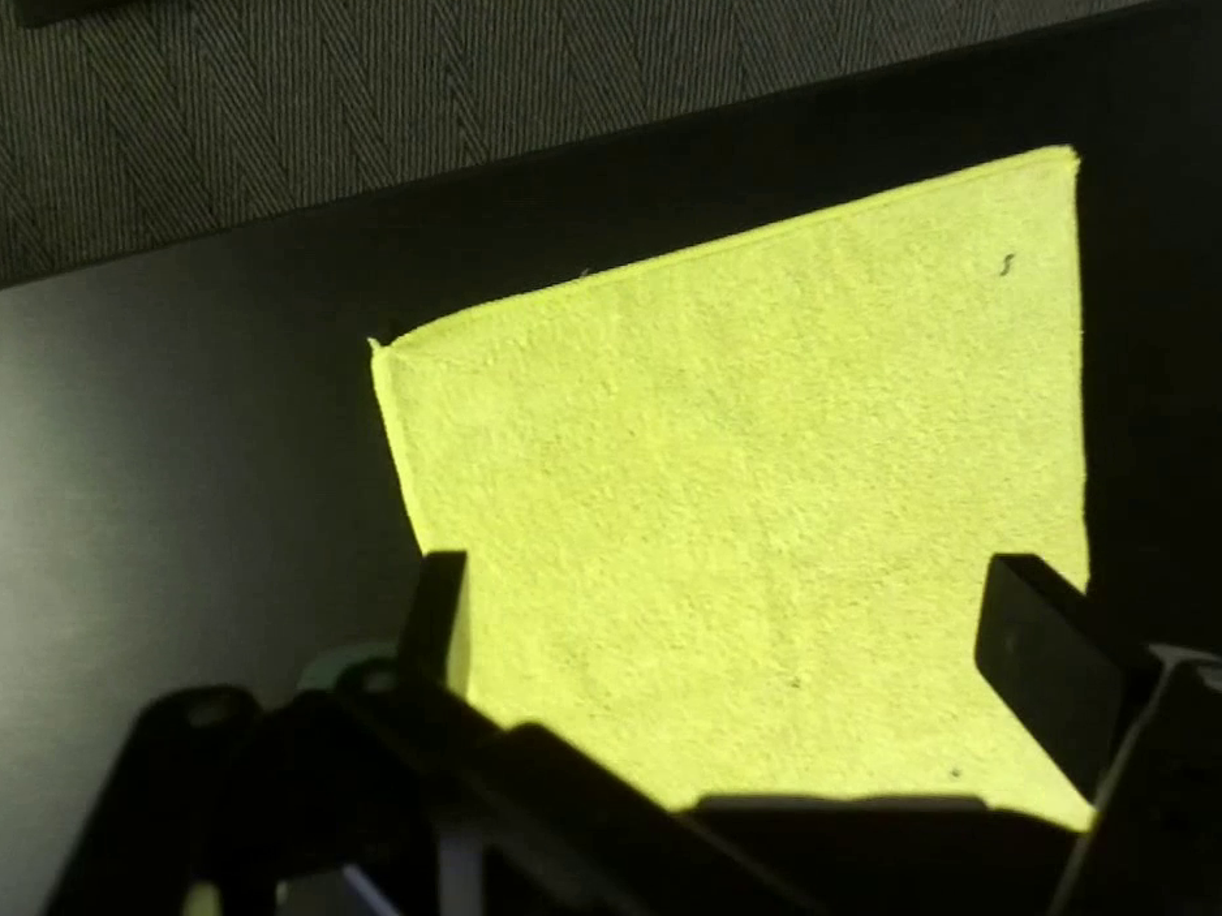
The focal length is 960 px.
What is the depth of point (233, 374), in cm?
40.1
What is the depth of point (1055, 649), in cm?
13.6
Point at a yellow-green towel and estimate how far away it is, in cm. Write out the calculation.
Position in the image: (732, 438)
Endpoints: (406, 502), (1082, 486)
Size in the image = sqrt((1082 - 406)^2 + (502 - 486)^2) = 676 px
Real size: about 32.4 cm
Depth = focal length * real size / size in the image = 960 * 32.4 / 676 = 46.0 cm
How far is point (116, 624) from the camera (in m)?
0.428
